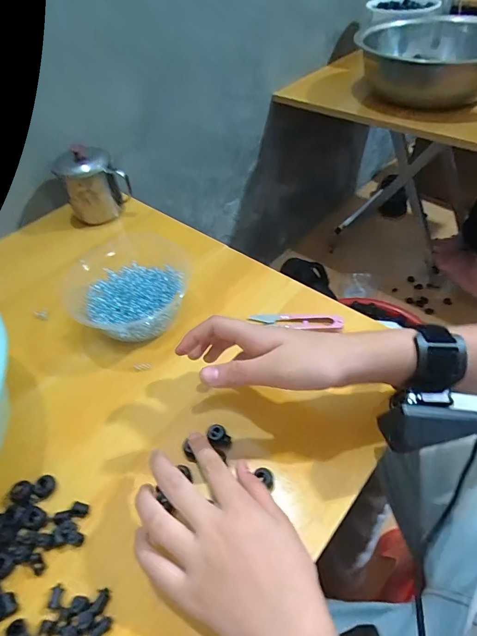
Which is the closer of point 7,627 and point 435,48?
point 7,627

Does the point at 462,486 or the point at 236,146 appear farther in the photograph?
the point at 236,146

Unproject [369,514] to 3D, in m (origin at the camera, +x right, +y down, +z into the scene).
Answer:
(0.207, 0.312, 0.589)

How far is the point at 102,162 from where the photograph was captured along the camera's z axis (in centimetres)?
53.1

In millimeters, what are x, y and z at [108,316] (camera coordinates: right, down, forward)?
(-137, -2, 391)

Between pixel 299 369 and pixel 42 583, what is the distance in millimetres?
245

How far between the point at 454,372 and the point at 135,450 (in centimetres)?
26.8

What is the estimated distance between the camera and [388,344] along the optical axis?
0.886ft

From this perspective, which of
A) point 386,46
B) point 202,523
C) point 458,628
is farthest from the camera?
point 386,46

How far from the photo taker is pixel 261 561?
228 mm

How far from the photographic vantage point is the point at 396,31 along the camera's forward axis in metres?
0.78

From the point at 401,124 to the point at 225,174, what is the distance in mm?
376

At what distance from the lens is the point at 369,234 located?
1.20 meters

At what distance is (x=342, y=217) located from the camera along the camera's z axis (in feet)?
4.64

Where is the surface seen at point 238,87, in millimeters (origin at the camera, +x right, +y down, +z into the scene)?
(0, -471, 757)

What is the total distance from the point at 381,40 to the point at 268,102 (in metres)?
0.26

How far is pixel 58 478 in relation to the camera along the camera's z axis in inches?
12.62

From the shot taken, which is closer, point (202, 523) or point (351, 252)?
point (202, 523)

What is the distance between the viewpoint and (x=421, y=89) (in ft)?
2.33

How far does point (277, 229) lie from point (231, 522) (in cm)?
95.4

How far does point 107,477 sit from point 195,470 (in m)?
0.08

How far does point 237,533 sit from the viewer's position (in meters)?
0.24

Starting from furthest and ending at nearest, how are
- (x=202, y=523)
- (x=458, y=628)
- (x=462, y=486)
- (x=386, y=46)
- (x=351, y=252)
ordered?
(x=351, y=252) > (x=386, y=46) > (x=462, y=486) > (x=458, y=628) > (x=202, y=523)
